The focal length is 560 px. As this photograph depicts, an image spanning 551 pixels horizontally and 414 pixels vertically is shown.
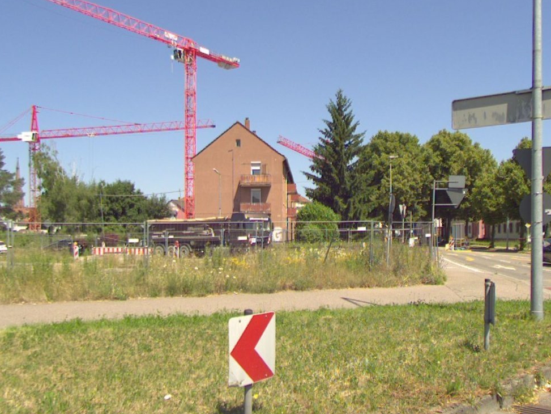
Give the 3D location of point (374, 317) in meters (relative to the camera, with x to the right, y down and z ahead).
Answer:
(1.64, 1.77, 9.29)

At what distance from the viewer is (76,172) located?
7405 cm

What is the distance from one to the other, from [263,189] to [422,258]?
4538cm

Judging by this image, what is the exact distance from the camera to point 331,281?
52.8ft

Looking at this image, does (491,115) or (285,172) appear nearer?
(491,115)

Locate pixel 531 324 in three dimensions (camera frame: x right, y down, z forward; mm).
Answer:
(4013, 1772, 8850)

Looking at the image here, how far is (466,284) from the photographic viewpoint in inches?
674

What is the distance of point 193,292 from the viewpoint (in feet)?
47.3

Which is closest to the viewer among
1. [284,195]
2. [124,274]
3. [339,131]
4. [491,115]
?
[491,115]

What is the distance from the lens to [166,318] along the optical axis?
9.69 meters

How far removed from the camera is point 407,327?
28.6 feet

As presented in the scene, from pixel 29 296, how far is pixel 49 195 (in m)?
61.7

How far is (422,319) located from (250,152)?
1980 inches

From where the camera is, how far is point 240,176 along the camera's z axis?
5857 centimetres

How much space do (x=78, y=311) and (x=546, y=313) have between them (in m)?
9.14

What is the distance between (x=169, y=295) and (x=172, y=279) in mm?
406

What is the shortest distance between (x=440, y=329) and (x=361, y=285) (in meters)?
8.10

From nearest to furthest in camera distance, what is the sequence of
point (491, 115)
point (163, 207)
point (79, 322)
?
point (79, 322), point (491, 115), point (163, 207)

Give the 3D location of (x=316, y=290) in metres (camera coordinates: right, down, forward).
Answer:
(1.11, 2.19, 15.22)

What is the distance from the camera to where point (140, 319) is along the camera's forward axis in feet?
32.1

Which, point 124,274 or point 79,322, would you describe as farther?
point 124,274

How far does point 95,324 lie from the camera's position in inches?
368

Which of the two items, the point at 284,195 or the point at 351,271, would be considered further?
the point at 284,195
